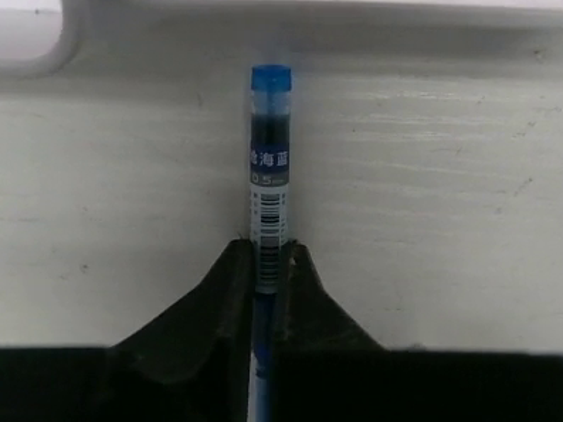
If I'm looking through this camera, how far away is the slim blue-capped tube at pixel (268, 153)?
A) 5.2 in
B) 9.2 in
A
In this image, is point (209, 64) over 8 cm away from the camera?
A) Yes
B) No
A
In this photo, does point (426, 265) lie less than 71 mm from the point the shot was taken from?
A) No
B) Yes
A
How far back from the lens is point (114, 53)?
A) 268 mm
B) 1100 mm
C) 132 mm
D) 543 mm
C
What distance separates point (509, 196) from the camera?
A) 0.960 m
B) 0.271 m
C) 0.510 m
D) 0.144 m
D
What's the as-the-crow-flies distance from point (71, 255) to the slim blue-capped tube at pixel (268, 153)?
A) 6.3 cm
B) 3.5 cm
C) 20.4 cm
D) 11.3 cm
A
